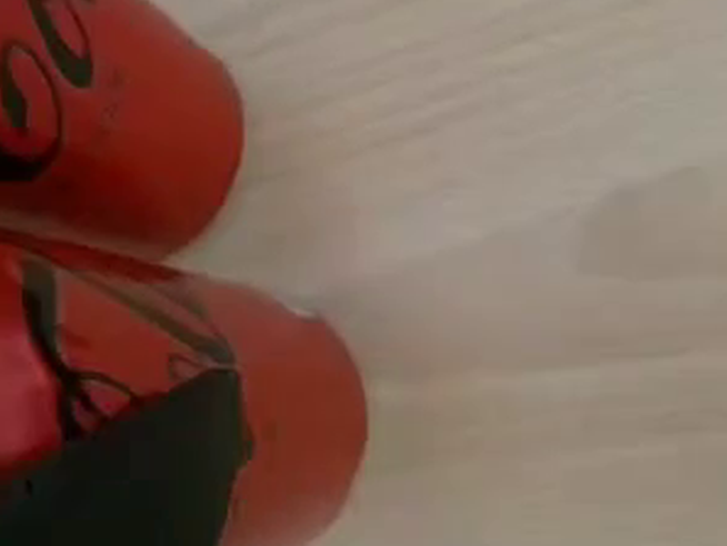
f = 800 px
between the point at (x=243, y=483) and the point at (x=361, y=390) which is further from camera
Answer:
Between the point at (x=243, y=483) and the point at (x=361, y=390), the more distant from the lens is the point at (x=361, y=390).
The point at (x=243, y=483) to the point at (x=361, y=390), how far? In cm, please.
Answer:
Measured point to point, the point at (x=243, y=483) and the point at (x=361, y=390) are 7.1 centimetres apart.
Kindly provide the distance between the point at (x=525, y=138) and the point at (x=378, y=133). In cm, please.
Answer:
A straight line from the point at (x=525, y=138) to the point at (x=378, y=133) would be 3.8 centimetres long.
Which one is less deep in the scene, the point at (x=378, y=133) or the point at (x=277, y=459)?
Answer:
Weighing the point at (x=378, y=133) against the point at (x=277, y=459) for camera distance, the nearer is the point at (x=277, y=459).
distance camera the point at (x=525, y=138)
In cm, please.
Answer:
The z-distance from the camera to the point at (x=525, y=138) is 19.2 centimetres.
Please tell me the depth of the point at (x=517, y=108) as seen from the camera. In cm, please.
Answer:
By my estimate, the point at (x=517, y=108) is 19.4 centimetres from the camera.
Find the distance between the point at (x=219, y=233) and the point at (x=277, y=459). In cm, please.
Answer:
Straight-line distance, the point at (x=219, y=233) to the point at (x=277, y=459): 8.9 centimetres.
